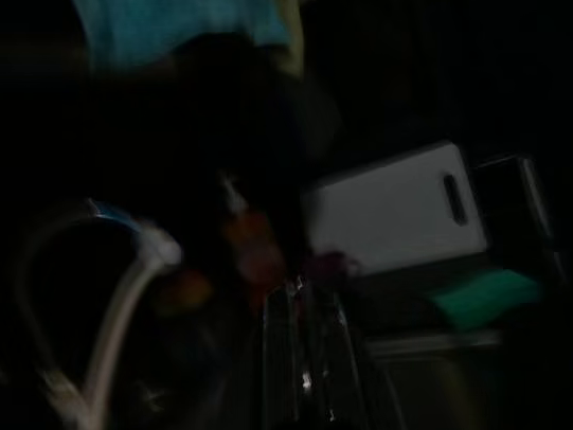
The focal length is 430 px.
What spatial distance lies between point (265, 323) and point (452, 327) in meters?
0.52

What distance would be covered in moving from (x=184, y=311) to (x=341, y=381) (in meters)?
0.60

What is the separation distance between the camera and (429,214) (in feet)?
2.49

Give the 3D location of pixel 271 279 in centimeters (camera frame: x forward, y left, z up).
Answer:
(72.4, 2.6, -10.8)

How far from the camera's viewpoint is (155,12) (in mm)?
378

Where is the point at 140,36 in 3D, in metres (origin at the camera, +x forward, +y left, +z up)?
(0.371, 0.128, 0.156)

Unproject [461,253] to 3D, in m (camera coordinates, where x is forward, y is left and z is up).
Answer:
(0.732, -0.292, -0.065)

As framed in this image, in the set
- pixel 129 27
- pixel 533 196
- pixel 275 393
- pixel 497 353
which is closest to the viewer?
pixel 275 393

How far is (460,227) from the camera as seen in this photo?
0.74 metres

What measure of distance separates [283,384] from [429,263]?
2.363ft

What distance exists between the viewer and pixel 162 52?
1.262 ft

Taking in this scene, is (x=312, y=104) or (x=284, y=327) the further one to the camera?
(x=312, y=104)

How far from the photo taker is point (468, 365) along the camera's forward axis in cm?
51.4

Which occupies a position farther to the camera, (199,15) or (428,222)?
(428,222)

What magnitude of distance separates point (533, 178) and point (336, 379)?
2.446 ft

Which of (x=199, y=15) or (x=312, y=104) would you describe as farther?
(x=312, y=104)

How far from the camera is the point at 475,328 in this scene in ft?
1.72

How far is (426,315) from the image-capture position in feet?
1.94

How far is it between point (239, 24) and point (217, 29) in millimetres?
53

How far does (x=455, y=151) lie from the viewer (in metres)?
0.74

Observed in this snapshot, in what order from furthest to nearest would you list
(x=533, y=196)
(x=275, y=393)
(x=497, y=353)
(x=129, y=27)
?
(x=533, y=196) > (x=497, y=353) > (x=129, y=27) > (x=275, y=393)

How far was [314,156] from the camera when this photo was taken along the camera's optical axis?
85.5cm

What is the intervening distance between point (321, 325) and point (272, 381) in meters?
0.02
